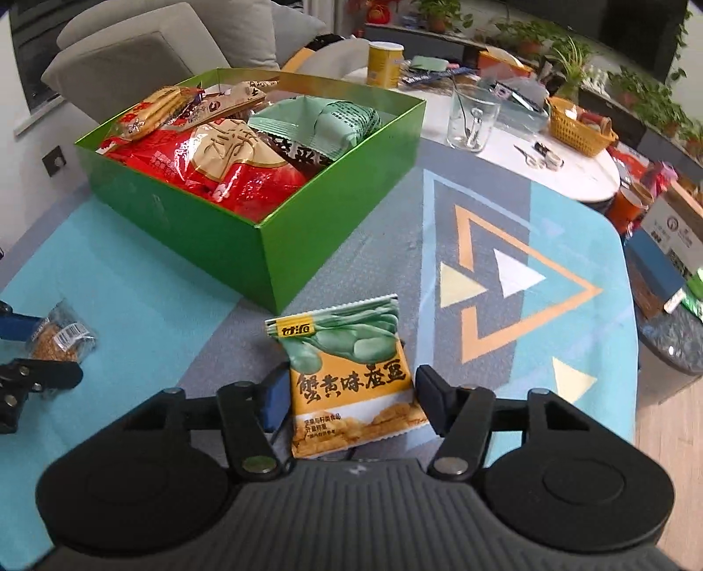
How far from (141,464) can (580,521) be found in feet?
0.263

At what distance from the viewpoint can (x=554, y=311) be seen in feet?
0.647

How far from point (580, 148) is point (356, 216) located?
2.351 ft

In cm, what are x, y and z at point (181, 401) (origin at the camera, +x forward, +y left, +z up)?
(8.1, 5.0, -3.2)

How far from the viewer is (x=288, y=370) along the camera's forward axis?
0.130 metres

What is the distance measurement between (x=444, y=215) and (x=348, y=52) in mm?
750

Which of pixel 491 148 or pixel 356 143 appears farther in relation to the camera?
pixel 491 148

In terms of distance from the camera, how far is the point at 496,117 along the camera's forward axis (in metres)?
0.444

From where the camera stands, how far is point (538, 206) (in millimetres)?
273

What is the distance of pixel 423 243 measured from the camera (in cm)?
22.8

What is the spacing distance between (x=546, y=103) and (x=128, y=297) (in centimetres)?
91.4

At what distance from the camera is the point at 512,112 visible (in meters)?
0.576

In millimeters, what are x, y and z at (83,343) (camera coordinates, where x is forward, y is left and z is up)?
(155, 177, -33)

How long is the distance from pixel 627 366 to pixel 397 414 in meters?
0.183

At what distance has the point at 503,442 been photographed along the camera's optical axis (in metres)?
0.138

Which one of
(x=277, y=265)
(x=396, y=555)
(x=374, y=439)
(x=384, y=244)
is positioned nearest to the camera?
(x=396, y=555)

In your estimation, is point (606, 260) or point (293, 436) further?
point (606, 260)

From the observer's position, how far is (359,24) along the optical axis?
1706 millimetres

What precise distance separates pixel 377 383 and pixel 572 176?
0.635m

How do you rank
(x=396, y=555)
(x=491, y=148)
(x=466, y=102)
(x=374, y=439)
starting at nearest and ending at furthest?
(x=396, y=555)
(x=374, y=439)
(x=466, y=102)
(x=491, y=148)

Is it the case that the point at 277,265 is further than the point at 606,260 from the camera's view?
No

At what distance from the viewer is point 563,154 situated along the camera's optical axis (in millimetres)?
574

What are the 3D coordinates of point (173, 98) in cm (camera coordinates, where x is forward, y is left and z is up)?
(23.1, 17.0, 18.1)
